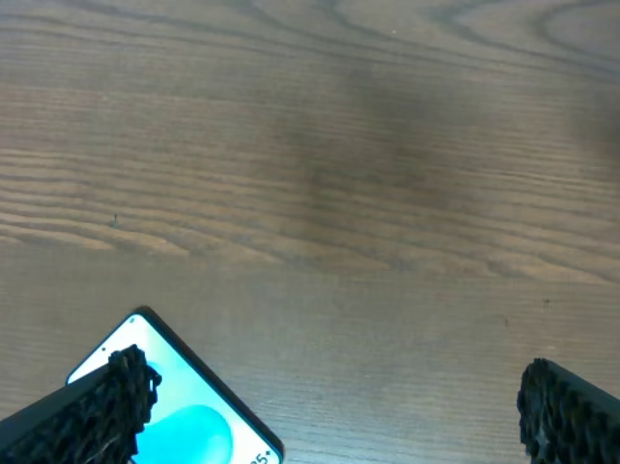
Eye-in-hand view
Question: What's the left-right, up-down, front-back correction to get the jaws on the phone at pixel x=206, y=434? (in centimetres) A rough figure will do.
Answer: Left 9 centimeters, then down 19 centimeters, then forward 13 centimeters.

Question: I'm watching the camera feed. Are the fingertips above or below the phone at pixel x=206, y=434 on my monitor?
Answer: Above.

